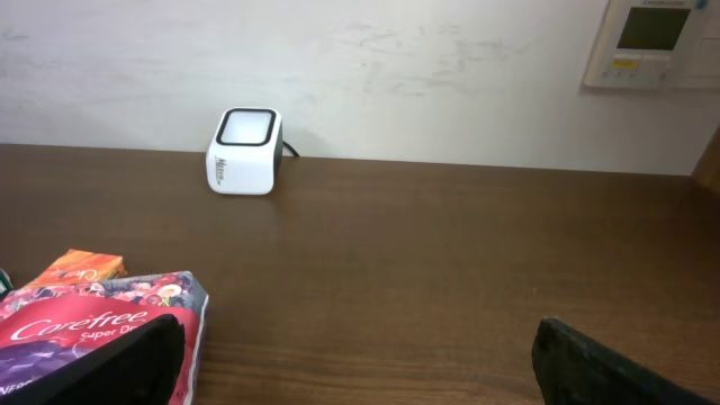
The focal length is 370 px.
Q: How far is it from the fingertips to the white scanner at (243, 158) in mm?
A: about 423 mm
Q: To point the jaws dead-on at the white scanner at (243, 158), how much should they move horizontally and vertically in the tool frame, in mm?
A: left: 152 mm; down: 76 mm
